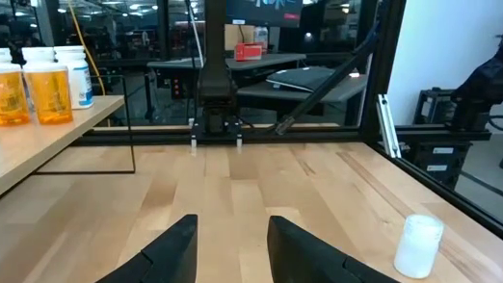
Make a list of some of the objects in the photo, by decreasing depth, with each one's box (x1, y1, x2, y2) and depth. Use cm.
red box: [234, 43, 263, 62], 116.9 cm
white plastic bottle: [56, 52, 93, 109], 43.5 cm
white plastic bottle: [22, 47, 55, 122], 41.5 cm
clear plastic jar: [23, 63, 73, 124], 35.0 cm

